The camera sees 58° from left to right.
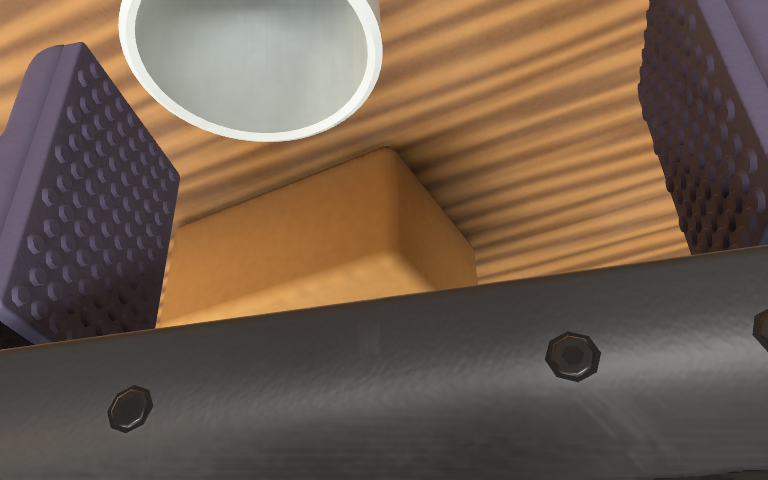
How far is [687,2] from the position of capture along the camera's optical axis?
0.098m

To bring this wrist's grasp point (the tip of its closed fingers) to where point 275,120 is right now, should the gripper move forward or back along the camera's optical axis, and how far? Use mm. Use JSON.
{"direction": "forward", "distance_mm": 90}

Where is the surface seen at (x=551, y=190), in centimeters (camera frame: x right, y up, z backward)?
(9.1, 2.7, -37.9)

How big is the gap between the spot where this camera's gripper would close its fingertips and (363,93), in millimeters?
75

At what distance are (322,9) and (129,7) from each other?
0.081 meters

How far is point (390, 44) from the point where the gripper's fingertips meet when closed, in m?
0.175

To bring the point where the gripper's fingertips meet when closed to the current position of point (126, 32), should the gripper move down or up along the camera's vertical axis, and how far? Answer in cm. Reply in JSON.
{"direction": "up", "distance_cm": 2.3}

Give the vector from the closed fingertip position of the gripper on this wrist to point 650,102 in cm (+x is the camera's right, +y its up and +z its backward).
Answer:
(4.9, -0.6, 0.2)

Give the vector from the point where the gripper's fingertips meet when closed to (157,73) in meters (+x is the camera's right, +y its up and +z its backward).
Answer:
(-0.064, 0.016, -0.072)

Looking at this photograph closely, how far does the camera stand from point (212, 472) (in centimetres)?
6.4

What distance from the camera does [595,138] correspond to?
0.346m

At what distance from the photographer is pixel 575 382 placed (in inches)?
2.42

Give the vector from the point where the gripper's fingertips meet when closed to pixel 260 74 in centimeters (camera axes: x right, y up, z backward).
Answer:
(-3.9, 2.3, -10.1)

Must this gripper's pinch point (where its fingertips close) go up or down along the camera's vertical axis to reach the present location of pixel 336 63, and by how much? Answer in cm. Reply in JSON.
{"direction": "up", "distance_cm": 2.5}

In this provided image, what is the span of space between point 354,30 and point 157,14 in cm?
5.8

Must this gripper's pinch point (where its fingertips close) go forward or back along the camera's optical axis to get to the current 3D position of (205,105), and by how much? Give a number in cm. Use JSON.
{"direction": "forward", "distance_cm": 8.5}

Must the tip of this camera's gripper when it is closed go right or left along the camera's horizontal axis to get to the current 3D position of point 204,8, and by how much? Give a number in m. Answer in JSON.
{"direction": "left", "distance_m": 0.058}

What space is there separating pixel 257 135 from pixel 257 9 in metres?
0.058

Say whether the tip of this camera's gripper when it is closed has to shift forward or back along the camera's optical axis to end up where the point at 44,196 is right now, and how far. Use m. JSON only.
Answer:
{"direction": "back", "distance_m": 0.025}

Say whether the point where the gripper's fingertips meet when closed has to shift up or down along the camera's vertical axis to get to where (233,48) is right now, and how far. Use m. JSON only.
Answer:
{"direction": "up", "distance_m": 0.032}
